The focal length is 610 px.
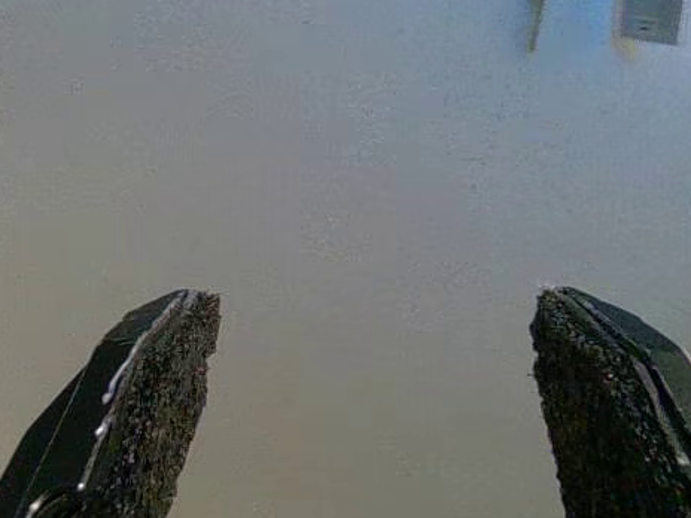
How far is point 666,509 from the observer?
7.1 cm

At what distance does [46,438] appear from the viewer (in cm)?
7.1

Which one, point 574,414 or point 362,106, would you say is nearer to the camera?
point 574,414

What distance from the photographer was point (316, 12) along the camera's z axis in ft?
1.40

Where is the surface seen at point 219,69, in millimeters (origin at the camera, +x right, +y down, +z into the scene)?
(-95, -143, 450)

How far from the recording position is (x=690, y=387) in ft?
0.26

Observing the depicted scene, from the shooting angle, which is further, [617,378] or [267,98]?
[267,98]

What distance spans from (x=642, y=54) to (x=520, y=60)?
0.264 feet

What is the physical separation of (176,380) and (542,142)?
1.384 feet

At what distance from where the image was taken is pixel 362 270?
1.742 ft

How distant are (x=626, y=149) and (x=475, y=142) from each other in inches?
4.31

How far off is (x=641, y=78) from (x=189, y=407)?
43.2 cm

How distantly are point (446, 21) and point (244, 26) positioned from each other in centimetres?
14.3

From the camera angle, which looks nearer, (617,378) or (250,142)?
(617,378)

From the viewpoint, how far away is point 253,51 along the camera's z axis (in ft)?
1.45

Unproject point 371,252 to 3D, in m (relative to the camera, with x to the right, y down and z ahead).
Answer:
(0.021, -0.005, 0.522)

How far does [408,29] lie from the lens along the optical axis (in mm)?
427

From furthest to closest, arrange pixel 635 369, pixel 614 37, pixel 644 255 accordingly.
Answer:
pixel 644 255, pixel 614 37, pixel 635 369

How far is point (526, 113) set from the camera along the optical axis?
0.45 m

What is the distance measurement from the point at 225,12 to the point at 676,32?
29.6 cm

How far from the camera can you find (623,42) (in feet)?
1.38

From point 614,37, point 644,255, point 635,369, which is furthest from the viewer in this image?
point 644,255

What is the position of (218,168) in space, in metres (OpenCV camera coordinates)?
(-0.105, -0.073, 0.491)
